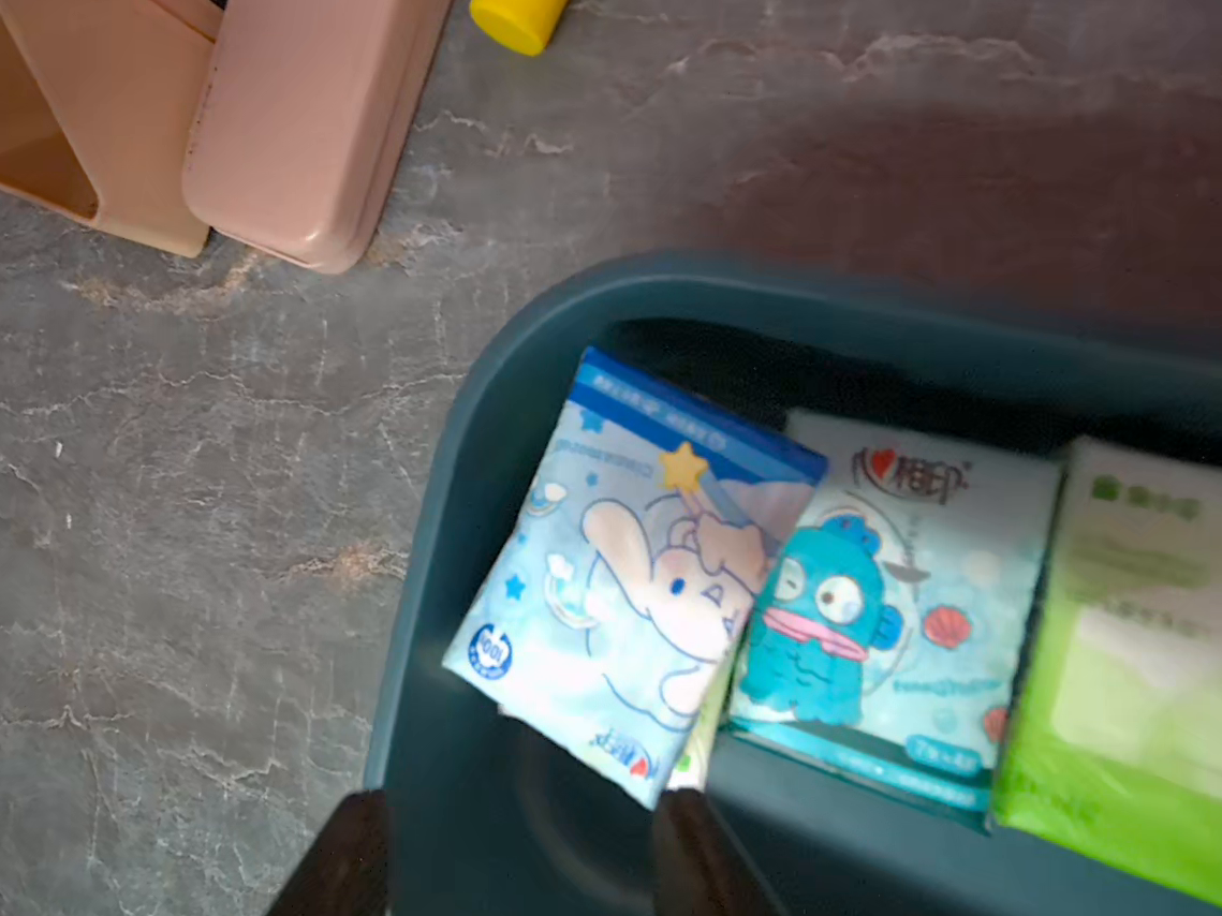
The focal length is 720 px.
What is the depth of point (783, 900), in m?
0.181
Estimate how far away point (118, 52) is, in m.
0.222
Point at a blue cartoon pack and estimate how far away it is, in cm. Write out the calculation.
Position in the image: (670, 493)
Endpoints: (545, 735), (707, 405)
Span in pixels = sqrt((707 - 545)^2 + (735 - 405)^2) = 368 px
True span ≈ 7.1 cm
Distance from the camera = focal length * true span / span in pixels = 720 * 7.1 / 368 = 13.9 cm
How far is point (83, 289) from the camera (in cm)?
30.7
